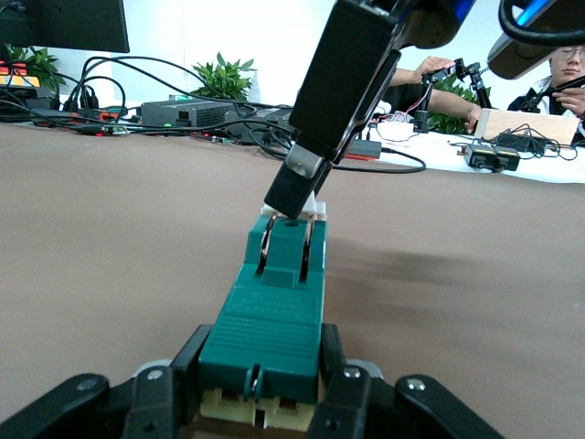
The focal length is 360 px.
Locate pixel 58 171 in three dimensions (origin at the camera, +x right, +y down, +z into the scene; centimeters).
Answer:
(-28.1, -6.2, 41.8)

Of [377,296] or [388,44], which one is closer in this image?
[388,44]

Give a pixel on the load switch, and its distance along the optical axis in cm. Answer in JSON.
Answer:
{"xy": [275, 311], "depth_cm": 15.3}

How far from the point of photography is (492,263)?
28.4cm

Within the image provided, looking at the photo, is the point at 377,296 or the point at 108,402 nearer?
the point at 108,402

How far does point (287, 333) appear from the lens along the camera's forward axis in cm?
14.1

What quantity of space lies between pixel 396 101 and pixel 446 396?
1881 mm

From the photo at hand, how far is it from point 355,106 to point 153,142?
1.761ft

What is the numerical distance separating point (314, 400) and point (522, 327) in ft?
0.502

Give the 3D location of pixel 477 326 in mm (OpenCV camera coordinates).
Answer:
(107, 60, 206)

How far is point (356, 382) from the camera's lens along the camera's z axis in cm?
11.1

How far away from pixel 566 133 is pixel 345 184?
0.982 meters

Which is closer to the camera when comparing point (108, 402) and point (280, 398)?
point (108, 402)

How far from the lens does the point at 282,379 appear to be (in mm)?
123

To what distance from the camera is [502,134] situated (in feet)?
3.246

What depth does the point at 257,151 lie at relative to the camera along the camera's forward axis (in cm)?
60.8

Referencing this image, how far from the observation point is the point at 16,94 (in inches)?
30.46

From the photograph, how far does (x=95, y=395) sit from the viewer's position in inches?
4.05
